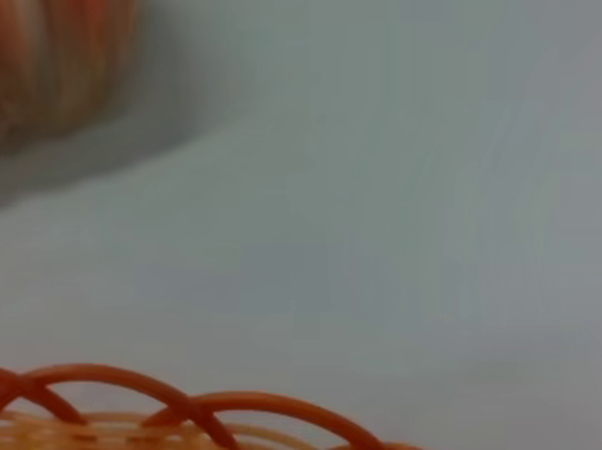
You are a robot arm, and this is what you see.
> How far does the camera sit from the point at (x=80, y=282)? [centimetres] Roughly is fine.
23 centimetres from the camera.
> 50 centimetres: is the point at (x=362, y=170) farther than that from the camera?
No
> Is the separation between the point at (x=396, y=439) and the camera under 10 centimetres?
No
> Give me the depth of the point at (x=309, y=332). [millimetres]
Around 233 millimetres.
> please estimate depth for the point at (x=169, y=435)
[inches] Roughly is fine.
It's 7 inches away.
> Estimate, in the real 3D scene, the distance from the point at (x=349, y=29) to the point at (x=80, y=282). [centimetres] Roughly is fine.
Just about 10 centimetres.
